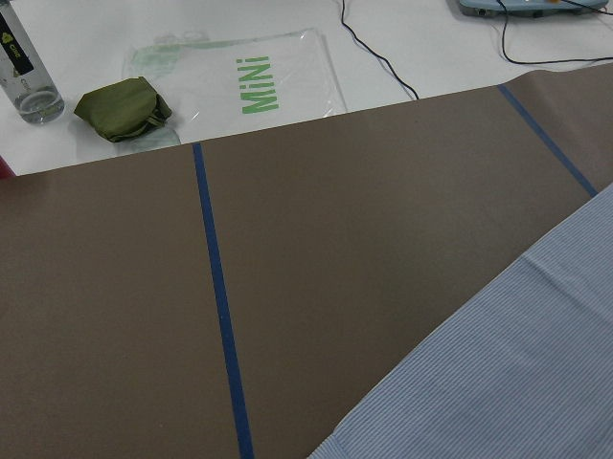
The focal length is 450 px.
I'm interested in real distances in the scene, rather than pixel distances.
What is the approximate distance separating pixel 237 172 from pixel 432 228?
221 millimetres

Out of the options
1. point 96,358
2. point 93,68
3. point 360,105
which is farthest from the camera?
point 93,68

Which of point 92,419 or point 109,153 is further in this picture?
point 109,153

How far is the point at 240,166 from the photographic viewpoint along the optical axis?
0.506 metres

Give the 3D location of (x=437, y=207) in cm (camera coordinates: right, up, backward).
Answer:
(13.6, 2.6, -46.5)

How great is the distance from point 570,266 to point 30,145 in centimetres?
74.0

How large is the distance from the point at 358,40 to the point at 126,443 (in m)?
0.766

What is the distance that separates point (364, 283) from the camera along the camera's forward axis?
1.355 ft

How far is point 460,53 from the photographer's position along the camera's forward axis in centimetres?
81.5

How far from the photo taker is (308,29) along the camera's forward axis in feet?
2.848

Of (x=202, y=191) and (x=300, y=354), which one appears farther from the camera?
(x=202, y=191)

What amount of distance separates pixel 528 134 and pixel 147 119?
51.9 centimetres

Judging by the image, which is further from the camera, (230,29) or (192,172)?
(230,29)

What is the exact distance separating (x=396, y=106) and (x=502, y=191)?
17.5 cm

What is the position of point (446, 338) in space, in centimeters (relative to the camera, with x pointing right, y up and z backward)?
(11.9, -9.1, -37.8)

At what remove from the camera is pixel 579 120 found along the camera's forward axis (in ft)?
1.779

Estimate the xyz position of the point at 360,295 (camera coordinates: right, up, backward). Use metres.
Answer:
(0.049, -0.057, -0.406)

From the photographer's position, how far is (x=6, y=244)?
44.7 centimetres

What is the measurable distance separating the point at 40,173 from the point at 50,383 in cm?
25.6

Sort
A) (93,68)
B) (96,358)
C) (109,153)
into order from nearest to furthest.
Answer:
(96,358) < (109,153) < (93,68)

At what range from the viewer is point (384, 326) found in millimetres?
387

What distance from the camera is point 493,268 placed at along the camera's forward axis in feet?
1.380

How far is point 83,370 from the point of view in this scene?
368 millimetres
